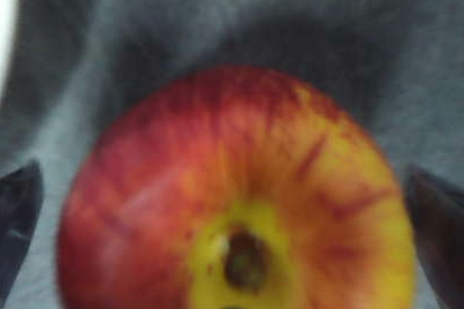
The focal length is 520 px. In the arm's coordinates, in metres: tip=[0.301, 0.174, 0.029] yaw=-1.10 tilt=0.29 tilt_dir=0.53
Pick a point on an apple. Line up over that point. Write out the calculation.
Apple: at (238, 219)
Going straight down, the gripper lands at: (223, 178)
Gap right in the image ≈ 0.004 m
Gap up in the image ≈ 0.005 m, ignoring height (the point only appears below the landing spot because of the viewpoint)
Image right, in the arm's axes = (cos(yaw), sin(yaw)) = (cos(-1.10), sin(-1.10)) = (0.454, -0.891)
Image up, in the arm's axes = (-sin(yaw), cos(yaw)) = (0.891, 0.454)
Move = gap right · image right + gap up · image up = 0.004 · (0.454, -0.891) + 0.005 · (0.891, 0.454) = (0.006, -0.001) m
Goal = tip + move = (0.301, 0.174) + (0.006, -0.001) = (0.307, 0.173) m
Length of the move = √(0.006² + (-0.001)²) = 0.006 m
Lined up before moving (within 0.02 m)? 0.006 < 0.02, so yes
